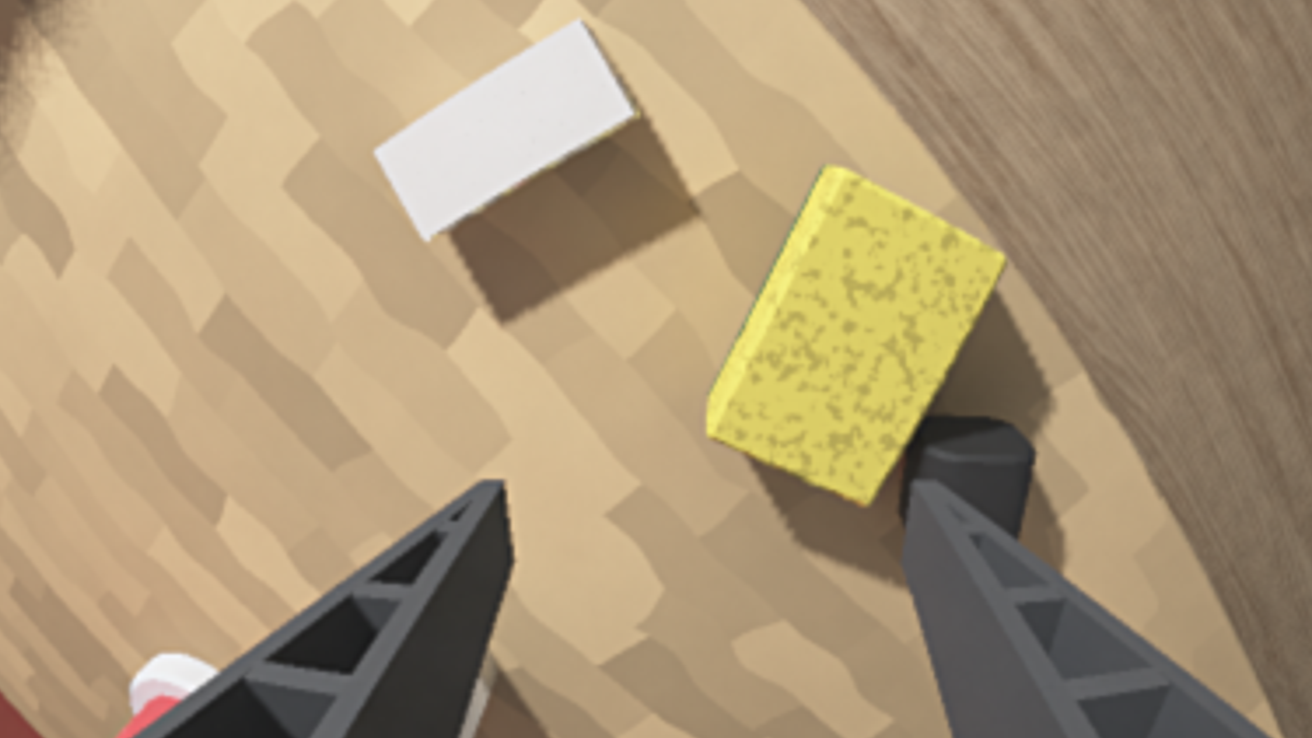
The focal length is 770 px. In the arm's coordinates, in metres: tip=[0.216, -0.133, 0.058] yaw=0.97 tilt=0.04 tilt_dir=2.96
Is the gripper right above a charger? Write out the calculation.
Charger: pixel (974, 466)
Spot straight below the gripper: (717, 311)
Error right in the image ≈ 0.084 m
Error up in the image ≈ -0.041 m
Image right, in the arm's axes = (cos(yaw), sin(yaw)) = (cos(0.97), sin(0.97)) = (0.565, 0.825)
Image up, in the arm's axes = (-sin(yaw), cos(yaw)) = (-0.825, 0.565)
Move = error right · image right + error up · image up = 0.084 · (0.565, 0.825) + (-0.041) · (-0.825, 0.565) = (0.081, 0.046) m
Target = tip + move = (0.216, -0.133) + (0.081, 0.046) = (0.297, -0.087) m
Length of the move = √(0.081² + 0.046²) = 0.093 m
Lined up (within 0.02 m)? 0.093 ≥ 0.02, so no
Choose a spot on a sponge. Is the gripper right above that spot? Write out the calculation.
Sponge: pixel (851, 337)
Spot straight below the gripper: (717, 311)
Error right in the image ≈ 0.040 m
Error up in the image ≈ 0.001 m
Image right, in the arm's axes = (cos(yaw), sin(yaw)) = (cos(0.97), sin(0.97)) = (0.565, 0.825)
Image up, in the arm's axes = (-sin(yaw), cos(yaw)) = (-0.825, 0.565)
Move = error right · image right + error up · image up = 0.040 · (0.565, 0.825) + 0.001 · (-0.825, 0.565) = (0.022, 0.034) m
Target = tip + move = (0.216, -0.133) + (0.022, 0.034) = (0.238, -0.099) m
Length of the move = √(0.022² + 0.034²) = 0.040 m
Lined up (within 0.02 m)? 0.040 ≥ 0.02, so no
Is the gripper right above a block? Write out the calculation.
Block: pixel (505, 131)
Spot straight below the gripper: (717, 311)
Error right in the image ≈ -0.065 m
Error up in the image ≈ 0.062 m
Image right, in the arm's axes = (cos(yaw), sin(yaw)) = (cos(0.97), sin(0.97)) = (0.565, 0.825)
Image up, in the arm's axes = (-sin(yaw), cos(yaw)) = (-0.825, 0.565)
Move = error right · image right + error up · image up = -0.065 · (0.565, 0.825) + 0.062 · (-0.825, 0.565) = (-0.088, -0.019) m
Target = tip + move = (0.216, -0.133) + (-0.088, -0.019) = (0.128, -0.152) m
Length of the move = √((-0.088)² + (-0.019)²) = 0.090 m
Lined up (within 0.02 m)? 0.090 ≥ 0.02, so no
